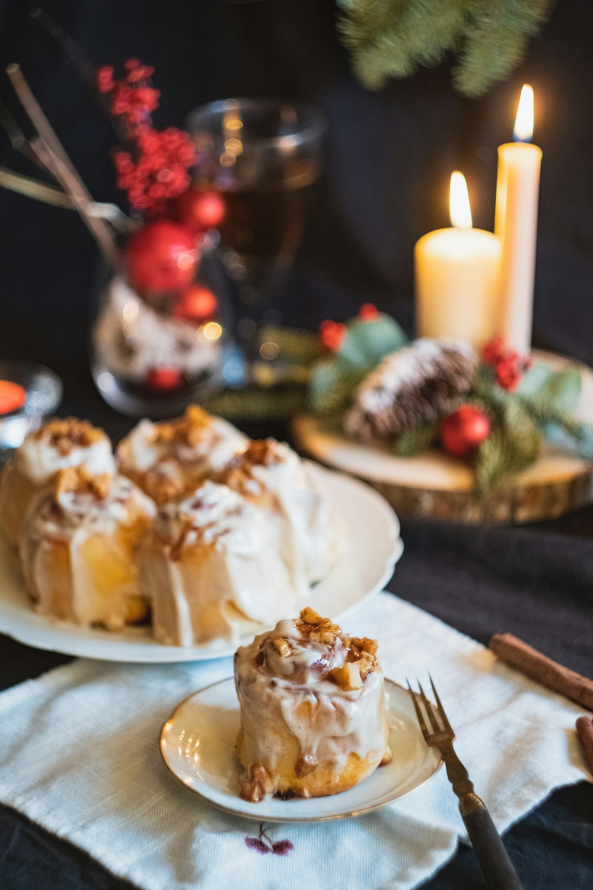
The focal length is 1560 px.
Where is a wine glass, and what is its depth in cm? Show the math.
Pixel: (259, 195)
Endpoints: (256, 361), (259, 99)
Span in pixels = √((259 - 256)² + (361 - 99)²) = 262 px
True span ≈ 18.7 cm
Depth = focal length × true span / span in pixels = 1560 × 18.7 / 262 = 111.3 cm
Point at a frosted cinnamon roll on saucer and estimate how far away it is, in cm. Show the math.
Pixel: (309, 709)
Endpoints: (302, 797), (315, 613)
Span in pixels = √((315 - 302)² + (797 - 613)²) = 184 px
True span ≈ 8.6 cm
Depth = focal length × true span / span in pixels = 1560 × 8.6 / 184 = 72.9 cm
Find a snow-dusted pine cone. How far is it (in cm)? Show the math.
Pixel: (411, 389)
Endpoints: (346, 431), (471, 349)
Span in pixels = √((471 - 346)² + (431 - 349)²) = 149 px
True span ≈ 9.8 cm
Depth = focal length × true span / span in pixels = 1560 × 9.8 / 149 = 102.6 cm
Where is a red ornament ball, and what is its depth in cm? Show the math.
Pixel: (162, 257)
Endpoints: (130, 281), (194, 232)
Span in pixels = √((194 - 130)² + (281 - 232)²) = 81 px
True span ≈ 5.5 cm
Depth = focal length × true span / span in pixels = 1560 × 5.5 / 81 = 105.9 cm
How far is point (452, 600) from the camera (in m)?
0.906
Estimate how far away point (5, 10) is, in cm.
120.0
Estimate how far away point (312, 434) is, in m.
1.054
